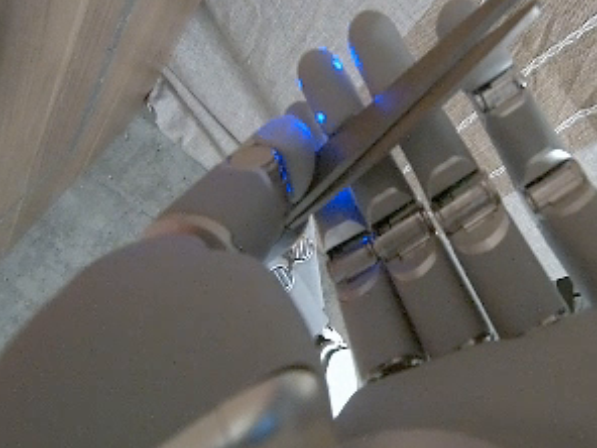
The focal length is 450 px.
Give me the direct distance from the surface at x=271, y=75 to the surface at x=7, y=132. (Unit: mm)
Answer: approximately 445mm
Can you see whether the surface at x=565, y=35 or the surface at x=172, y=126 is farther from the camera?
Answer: the surface at x=172, y=126
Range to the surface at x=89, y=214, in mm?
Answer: approximately 920mm
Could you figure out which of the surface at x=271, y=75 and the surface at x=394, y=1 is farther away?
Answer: the surface at x=271, y=75
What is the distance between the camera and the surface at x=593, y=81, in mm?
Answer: approximately 557mm
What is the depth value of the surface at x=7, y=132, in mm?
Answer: approximately 452mm
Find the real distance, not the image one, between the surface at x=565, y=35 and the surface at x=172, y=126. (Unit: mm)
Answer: approximately 748mm
